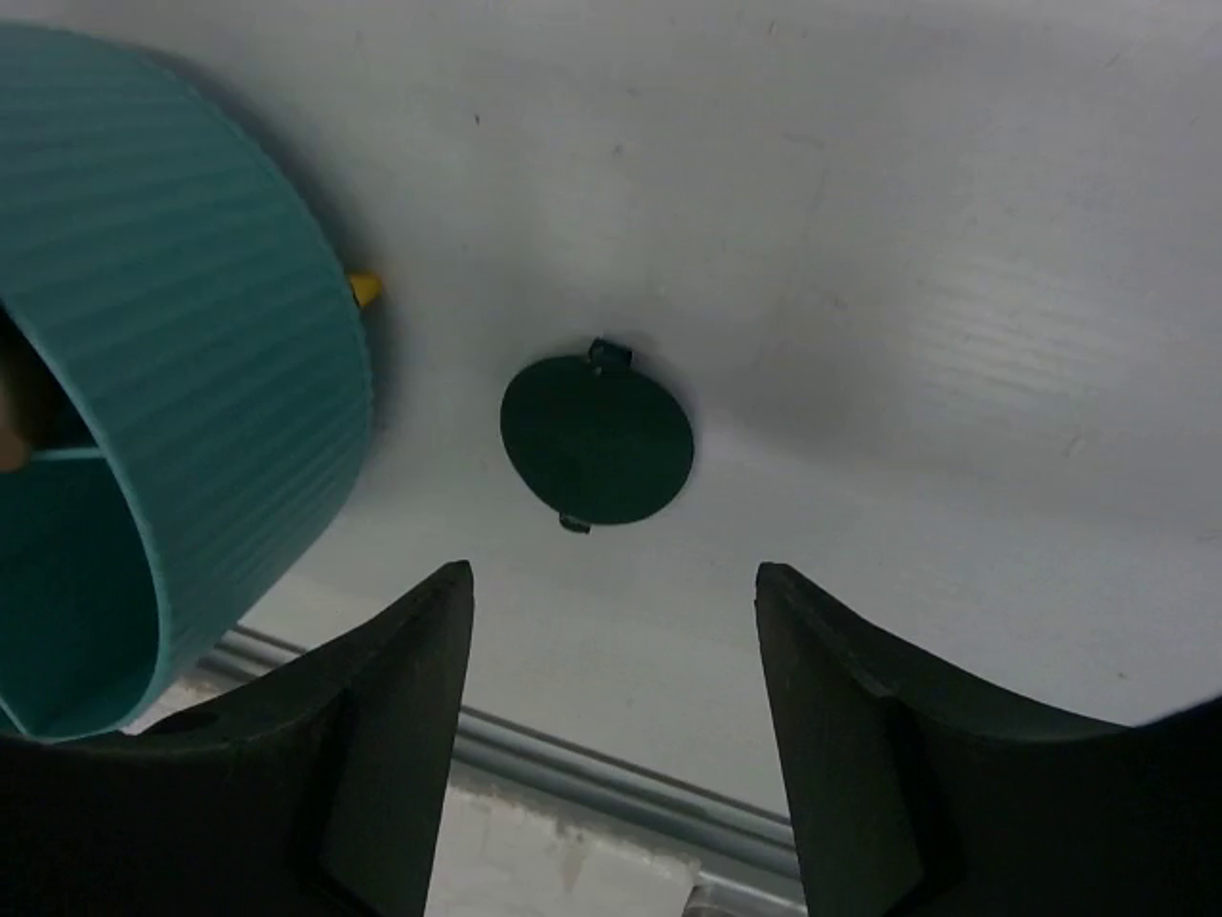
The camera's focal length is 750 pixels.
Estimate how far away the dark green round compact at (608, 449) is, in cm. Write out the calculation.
Real span ≈ 5.2 cm
Edges: (529, 366), (662, 506)
Apparent span = √((662 − 529)² + (506 − 366)²) = 193 px
Depth = focal length × real span ÷ apparent span = 750 × 5.2 ÷ 193 = 20.2 cm
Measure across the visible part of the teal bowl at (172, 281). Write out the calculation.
Real span ≈ 12.6 cm
Edges: (185, 83), (185, 669)
Apparent span = 669 − 83 = 586 px
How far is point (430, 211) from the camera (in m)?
0.185
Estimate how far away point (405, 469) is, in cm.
22.8
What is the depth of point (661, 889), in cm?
28.5
